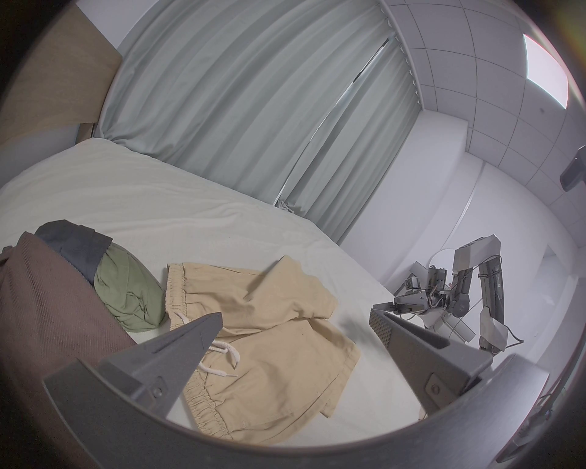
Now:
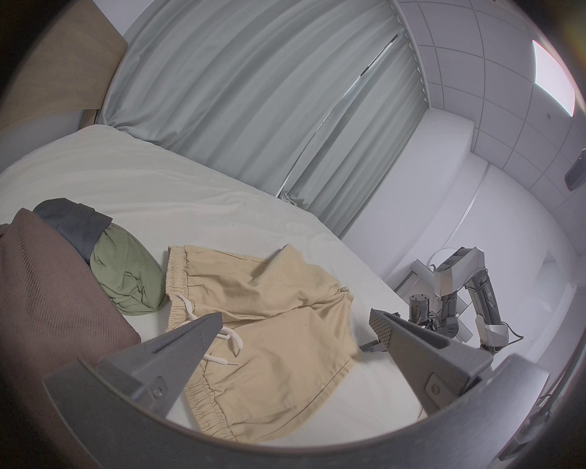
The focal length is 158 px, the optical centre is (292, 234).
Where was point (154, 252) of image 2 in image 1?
[153, 270]
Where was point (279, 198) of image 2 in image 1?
[276, 206]
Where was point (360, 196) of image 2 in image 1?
[357, 200]
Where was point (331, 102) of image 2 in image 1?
[325, 109]
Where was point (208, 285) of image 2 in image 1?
[205, 302]
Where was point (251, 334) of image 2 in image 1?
[248, 347]
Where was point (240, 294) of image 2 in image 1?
[236, 309]
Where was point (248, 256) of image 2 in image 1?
[245, 269]
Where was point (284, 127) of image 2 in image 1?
[279, 136]
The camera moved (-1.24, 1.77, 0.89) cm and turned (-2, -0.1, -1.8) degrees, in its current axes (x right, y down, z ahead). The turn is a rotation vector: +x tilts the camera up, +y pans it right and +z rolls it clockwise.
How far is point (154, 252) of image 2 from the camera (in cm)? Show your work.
Same point in image 1: (153, 270)
Lens distortion: too large to triangulate
Depth: about 22.4 cm
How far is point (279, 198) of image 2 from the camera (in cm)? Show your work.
Same point in image 1: (276, 206)
Lens distortion: small
With the camera's turn undone = (276, 206) rotated by (2, 0.1, 1.8) degrees = (277, 200)
Parallax in x = 277 - 279 = -2 px, too small to triangulate
Depth: about 144.3 cm
